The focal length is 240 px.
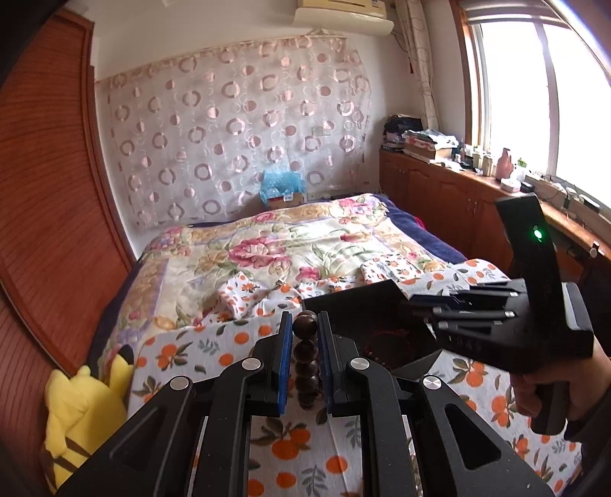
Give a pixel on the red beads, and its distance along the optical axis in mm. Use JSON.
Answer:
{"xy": [386, 337], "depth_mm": 283}

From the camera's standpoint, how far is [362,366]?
0.076 meters

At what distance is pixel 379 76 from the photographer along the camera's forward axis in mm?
1601

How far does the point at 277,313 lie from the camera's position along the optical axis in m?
0.344

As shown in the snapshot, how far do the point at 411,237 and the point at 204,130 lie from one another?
5.495 feet

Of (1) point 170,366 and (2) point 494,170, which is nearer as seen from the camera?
(1) point 170,366

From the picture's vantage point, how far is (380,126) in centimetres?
187.9

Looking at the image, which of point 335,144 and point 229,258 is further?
point 335,144

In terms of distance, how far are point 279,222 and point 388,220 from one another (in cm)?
59.9

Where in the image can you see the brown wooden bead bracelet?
(306, 361)

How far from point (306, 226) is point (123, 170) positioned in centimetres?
167.5

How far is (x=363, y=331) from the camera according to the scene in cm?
29.6

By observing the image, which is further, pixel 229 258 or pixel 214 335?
pixel 229 258

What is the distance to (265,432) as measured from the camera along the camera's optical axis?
19.9 cm

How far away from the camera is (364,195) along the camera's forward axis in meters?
1.442

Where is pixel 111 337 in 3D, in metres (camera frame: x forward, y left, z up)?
(0.547, 0.641, -0.256)

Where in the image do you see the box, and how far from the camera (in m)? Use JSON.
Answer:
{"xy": [351, 302], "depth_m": 0.301}

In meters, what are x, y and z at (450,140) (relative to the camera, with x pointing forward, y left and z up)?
(1.359, -1.103, 0.905)

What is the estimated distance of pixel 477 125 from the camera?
128.8 centimetres

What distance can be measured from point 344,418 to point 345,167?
81.20 inches
